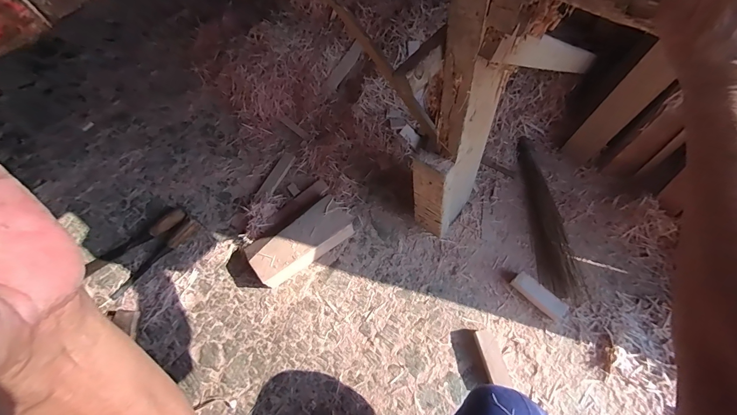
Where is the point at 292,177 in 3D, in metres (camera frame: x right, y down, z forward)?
(-0.214, -0.085, 0.950)

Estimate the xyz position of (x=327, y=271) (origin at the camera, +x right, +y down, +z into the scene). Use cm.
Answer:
(-10.0, 15.7, 81.9)

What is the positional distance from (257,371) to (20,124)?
1.160 m

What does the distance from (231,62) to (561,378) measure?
3.850ft

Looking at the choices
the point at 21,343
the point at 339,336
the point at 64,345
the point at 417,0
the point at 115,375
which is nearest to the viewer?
the point at 21,343

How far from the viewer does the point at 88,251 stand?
847 millimetres

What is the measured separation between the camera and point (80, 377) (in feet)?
0.536

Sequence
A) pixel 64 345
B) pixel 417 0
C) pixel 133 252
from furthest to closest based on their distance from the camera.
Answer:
pixel 417 0 > pixel 133 252 > pixel 64 345

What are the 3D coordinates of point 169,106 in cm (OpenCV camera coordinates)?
(-64.1, -32.6, 108.4)

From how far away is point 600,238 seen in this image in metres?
0.820

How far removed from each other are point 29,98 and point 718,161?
165.2 centimetres

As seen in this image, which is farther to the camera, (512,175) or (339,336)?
(512,175)

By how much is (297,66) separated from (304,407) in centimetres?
89.6

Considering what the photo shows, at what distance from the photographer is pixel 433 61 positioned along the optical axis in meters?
0.456

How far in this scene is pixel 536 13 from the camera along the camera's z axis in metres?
0.349

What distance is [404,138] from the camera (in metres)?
0.935

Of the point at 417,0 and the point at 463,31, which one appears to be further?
the point at 417,0

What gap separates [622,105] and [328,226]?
75.7 cm

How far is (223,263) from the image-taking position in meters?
0.837

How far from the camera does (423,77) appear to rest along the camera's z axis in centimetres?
45.1

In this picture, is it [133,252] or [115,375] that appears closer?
[115,375]

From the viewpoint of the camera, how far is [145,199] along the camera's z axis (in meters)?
0.925

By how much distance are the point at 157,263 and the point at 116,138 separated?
48.8 centimetres
